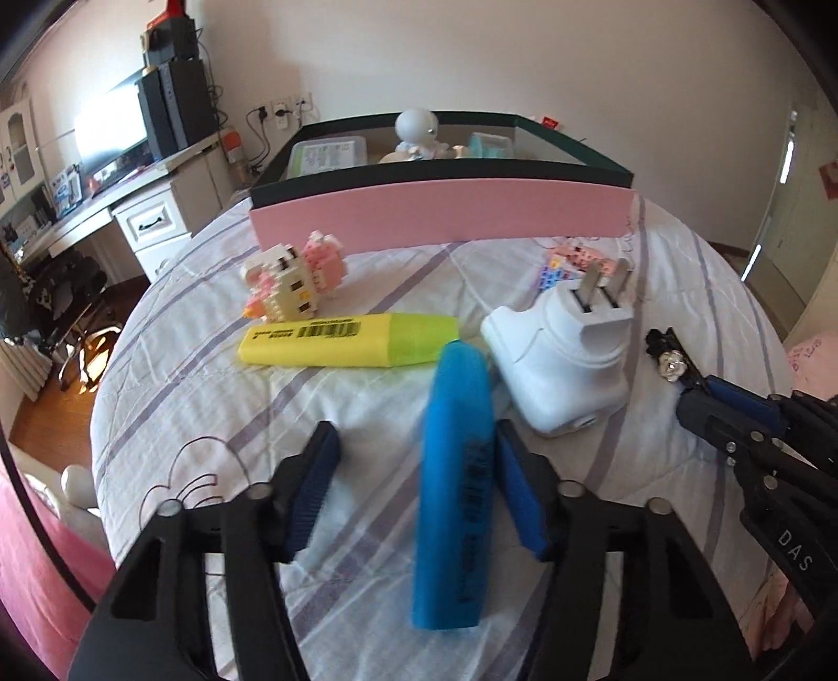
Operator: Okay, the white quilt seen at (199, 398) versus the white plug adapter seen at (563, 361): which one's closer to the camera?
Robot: white plug adapter
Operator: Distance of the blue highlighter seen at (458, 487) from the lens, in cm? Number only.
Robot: 8.4
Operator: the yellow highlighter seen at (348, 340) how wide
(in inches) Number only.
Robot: 0.9
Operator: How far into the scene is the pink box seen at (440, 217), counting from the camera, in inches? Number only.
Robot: 7.6
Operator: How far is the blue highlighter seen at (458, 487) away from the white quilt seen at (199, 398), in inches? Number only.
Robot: 4.8
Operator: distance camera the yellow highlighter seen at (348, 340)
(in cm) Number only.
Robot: 13.3
